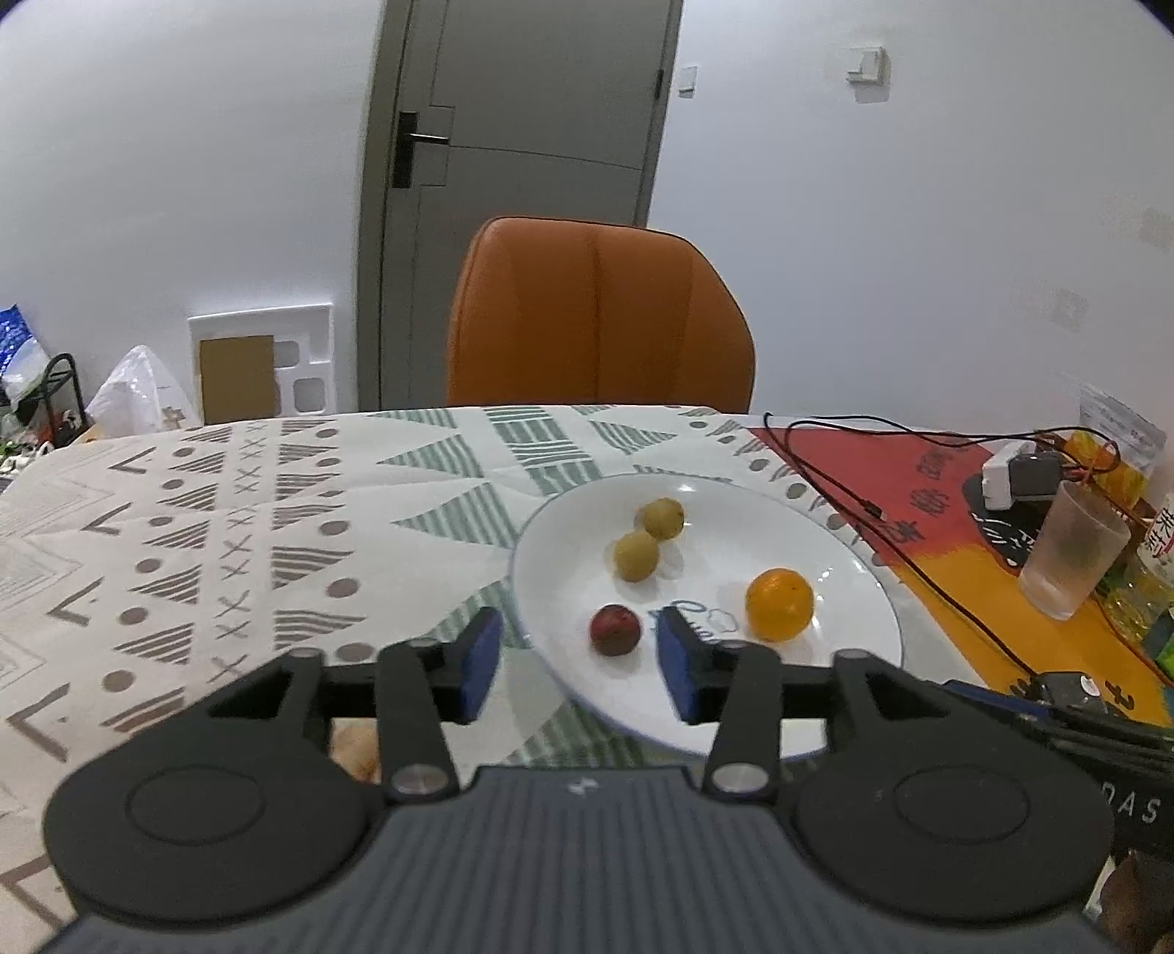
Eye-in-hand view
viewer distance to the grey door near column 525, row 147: 1.35 m.
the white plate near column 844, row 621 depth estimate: 0.27 m.
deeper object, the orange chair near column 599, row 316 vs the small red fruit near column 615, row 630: The orange chair.
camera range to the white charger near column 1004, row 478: 0.46 m.
